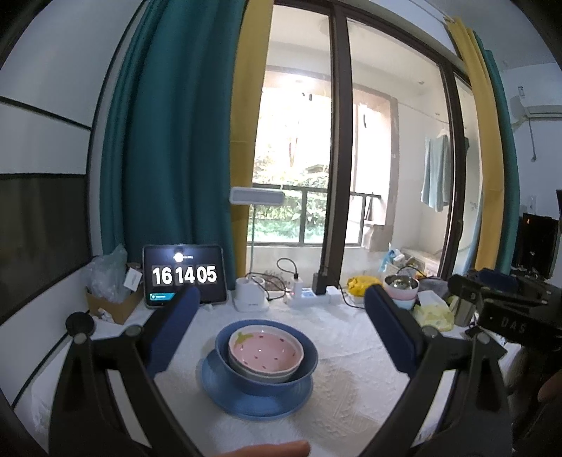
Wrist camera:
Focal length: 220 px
Query: I want to know how far the point at 381,251 is from the camera.
A) 241 cm
B) 133 cm
Result: A
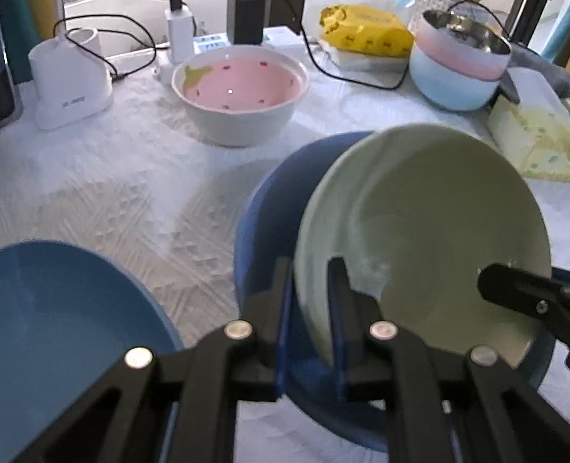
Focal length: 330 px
Query: I want to know how far the point at 469,44 is from the camera.
A) 14 cm
B) 30 cm
Result: B
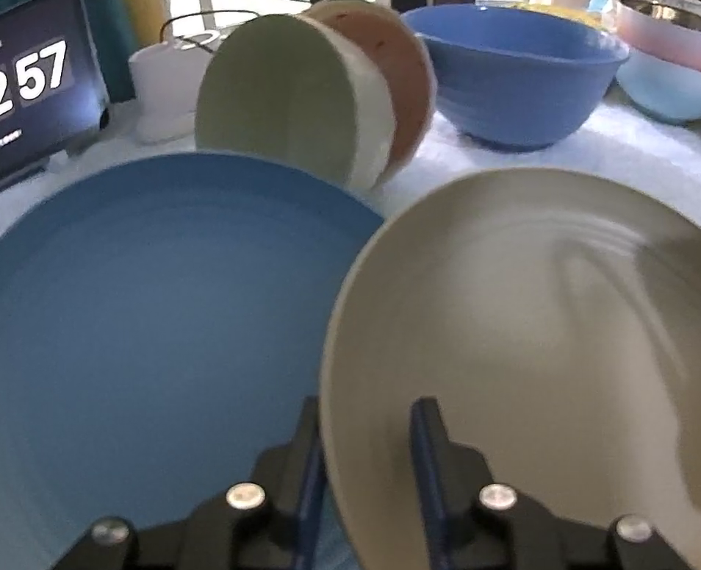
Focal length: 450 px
Query: I want to know how far the point at 88,111 is from the camera.
A) 9 cm
B) 4 cm
C) 18 cm
D) 35 cm
Result: D
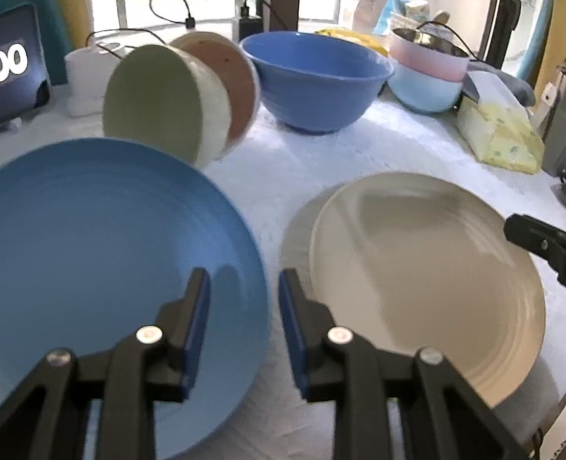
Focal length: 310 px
Query: I want to know how far the point at 282,390 is from the camera.
A) 10 cm
B) 15 cm
Result: B
